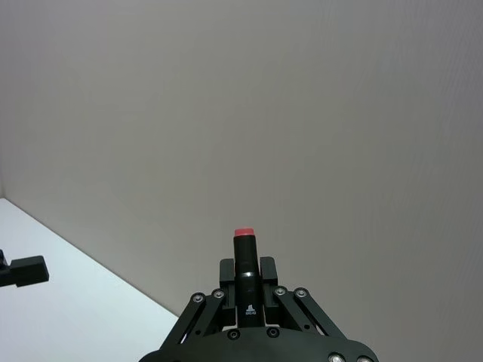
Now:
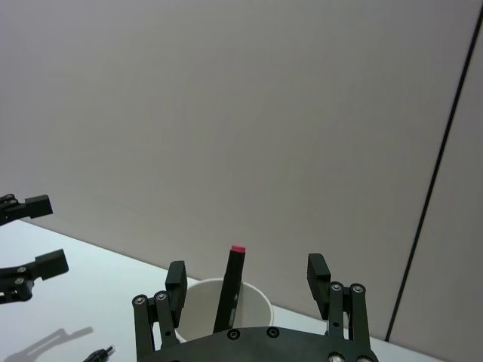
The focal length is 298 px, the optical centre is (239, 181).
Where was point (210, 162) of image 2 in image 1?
[273, 215]
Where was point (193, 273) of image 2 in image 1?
hidden
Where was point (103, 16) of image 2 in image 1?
[162, 22]
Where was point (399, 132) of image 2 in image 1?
out of view
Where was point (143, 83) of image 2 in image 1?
[200, 105]
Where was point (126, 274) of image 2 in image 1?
[155, 333]
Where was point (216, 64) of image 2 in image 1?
[296, 85]
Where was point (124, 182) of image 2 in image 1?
[167, 220]
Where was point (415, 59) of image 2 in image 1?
out of view
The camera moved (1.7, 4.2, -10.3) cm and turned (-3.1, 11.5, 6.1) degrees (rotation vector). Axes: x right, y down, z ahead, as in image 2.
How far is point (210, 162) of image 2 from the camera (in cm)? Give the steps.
Same point in image 1: (273, 215)
Lens distortion: small
With the camera's turn undone = (273, 215) rotated by (3.1, -11.5, -6.1) degrees = (216, 198)
Shift in y = 198 - 162 = 36 px
Pixels from centre = 198 - 181 = 17 px
Depth = (focal length * move down - pixels from centre * move ahead) / shift = (298 * 4.2 - 17 * (-10.3)) / 36 = (1251.6 - (-175.1)) / 36 = 1426.7 / 36 = 39.6 cm
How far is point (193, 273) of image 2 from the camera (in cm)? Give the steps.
Same point in image 1: hidden, so can't triangulate
Depth ≈ 46.5 cm
